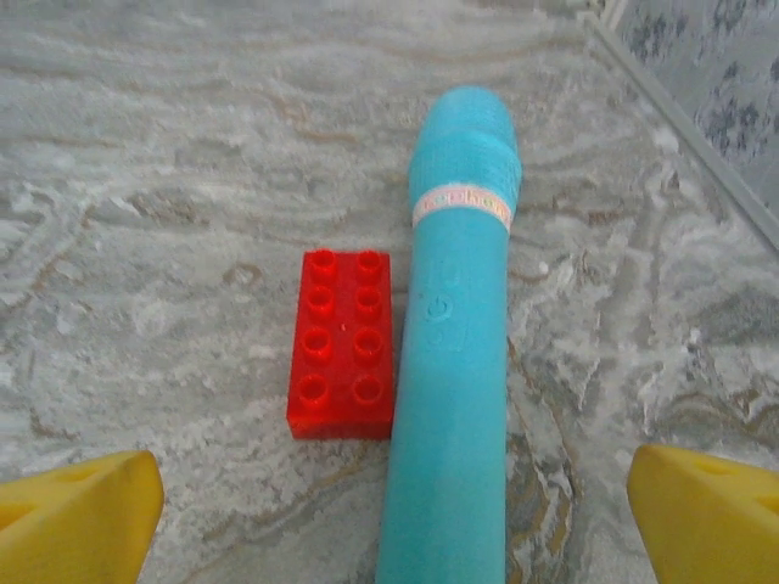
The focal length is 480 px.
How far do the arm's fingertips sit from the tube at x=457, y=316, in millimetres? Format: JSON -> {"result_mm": 60}
